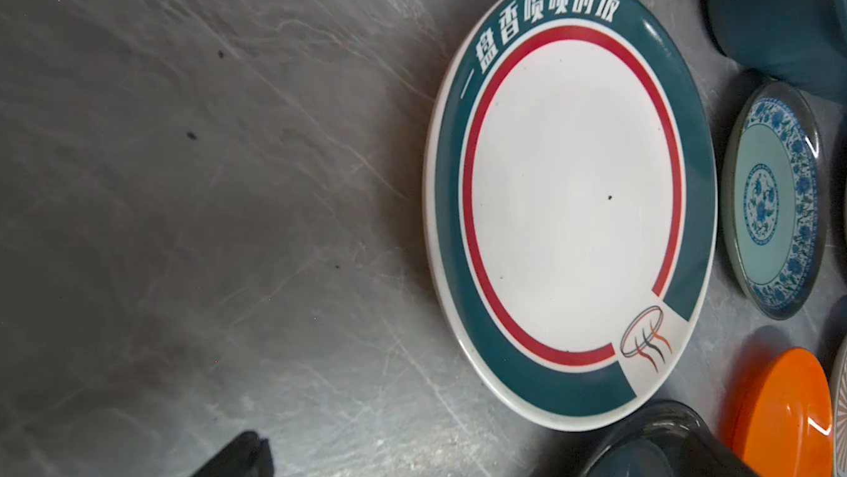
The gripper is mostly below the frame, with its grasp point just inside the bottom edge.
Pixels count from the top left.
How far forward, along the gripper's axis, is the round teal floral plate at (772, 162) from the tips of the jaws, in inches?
The round teal floral plate at (772, 162): 9.1 in.
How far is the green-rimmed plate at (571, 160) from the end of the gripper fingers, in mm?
Something like 134 mm.
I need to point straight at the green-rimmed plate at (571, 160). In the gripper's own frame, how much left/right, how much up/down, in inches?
To center the green-rimmed plate at (571, 160) on the tool axis, the gripper moves 1.9 in to the right and 0.8 in up.
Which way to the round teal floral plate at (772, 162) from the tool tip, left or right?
Looks like right.
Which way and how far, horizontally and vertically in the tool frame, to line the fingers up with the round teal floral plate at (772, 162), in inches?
You'd move 8.9 in to the right and 0.8 in down.
